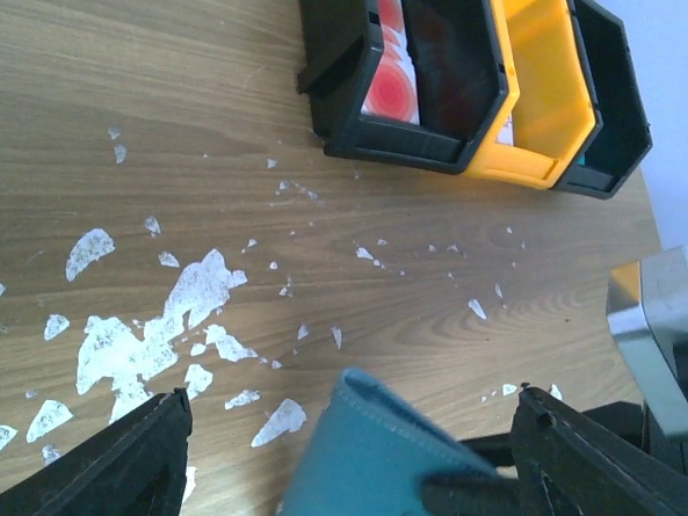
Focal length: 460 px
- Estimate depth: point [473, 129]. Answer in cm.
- 31.7 cm
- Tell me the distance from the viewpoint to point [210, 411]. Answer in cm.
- 22.7 cm
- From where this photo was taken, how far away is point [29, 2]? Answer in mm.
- 216 mm
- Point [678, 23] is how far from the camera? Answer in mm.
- 624 mm
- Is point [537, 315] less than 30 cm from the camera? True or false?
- false
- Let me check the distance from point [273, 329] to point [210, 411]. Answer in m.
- 0.053 m
